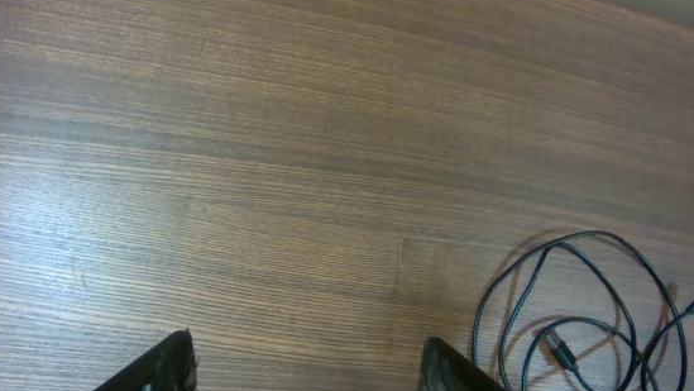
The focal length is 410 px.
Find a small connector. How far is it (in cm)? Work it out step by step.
Location: (563, 354)
Edge pixels: (548, 334), (574, 369)
Size in pixels = √((574 − 548)² + (369 − 334)²) = 44 px
Actual size ≈ 3.3 cm
Distance = focal length × actual size / size in pixels = 410 × 3.3 / 44 = 30.8 cm
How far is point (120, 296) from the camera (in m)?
0.274
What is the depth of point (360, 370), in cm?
29.4
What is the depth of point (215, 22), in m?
0.332
